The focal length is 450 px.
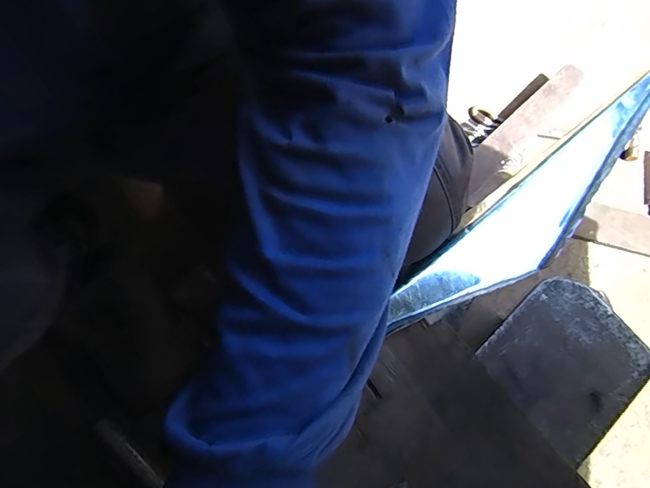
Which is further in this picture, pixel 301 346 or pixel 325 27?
pixel 301 346

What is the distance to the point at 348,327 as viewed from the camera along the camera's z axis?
22.6 centimetres

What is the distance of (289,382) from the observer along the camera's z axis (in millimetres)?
220

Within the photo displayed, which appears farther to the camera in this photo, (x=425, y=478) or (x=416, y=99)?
(x=425, y=478)

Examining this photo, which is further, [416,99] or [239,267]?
[239,267]

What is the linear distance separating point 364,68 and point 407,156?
47 millimetres

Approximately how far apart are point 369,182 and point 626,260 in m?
0.62

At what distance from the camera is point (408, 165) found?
220 mm

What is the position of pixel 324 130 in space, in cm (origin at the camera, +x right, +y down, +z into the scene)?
(0.0, -5.0, 19.7)

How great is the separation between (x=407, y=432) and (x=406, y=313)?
8.5cm

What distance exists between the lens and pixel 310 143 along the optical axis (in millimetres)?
202

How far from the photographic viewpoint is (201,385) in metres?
0.24

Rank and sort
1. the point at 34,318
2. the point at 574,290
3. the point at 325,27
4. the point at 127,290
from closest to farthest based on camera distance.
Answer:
the point at 325,27
the point at 574,290
the point at 34,318
the point at 127,290

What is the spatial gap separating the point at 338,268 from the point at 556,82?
0.67 meters

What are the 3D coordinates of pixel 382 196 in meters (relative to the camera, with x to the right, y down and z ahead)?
(0.028, -0.022, 0.211)

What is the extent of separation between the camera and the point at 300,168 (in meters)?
0.20

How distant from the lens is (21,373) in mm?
659

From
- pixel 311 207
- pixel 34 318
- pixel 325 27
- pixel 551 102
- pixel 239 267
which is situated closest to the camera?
pixel 325 27

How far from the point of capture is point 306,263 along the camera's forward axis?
0.696ft

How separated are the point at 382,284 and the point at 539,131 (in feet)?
1.98

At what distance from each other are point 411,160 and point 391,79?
1.65 inches

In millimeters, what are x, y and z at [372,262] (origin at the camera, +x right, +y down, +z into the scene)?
(24, 9, 218)

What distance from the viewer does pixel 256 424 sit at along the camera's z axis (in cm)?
21.7
